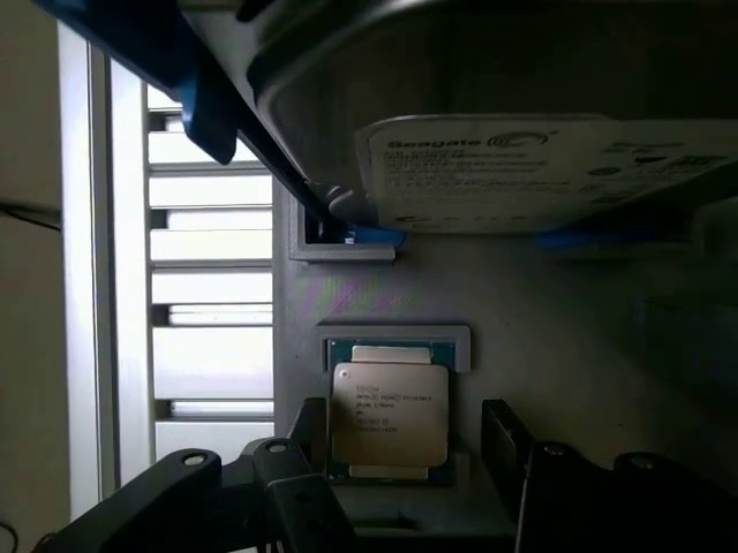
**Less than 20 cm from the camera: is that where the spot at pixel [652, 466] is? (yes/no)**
yes

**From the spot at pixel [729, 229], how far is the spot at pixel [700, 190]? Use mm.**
approximately 102 mm

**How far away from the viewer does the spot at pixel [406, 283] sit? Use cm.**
approximately 18 cm

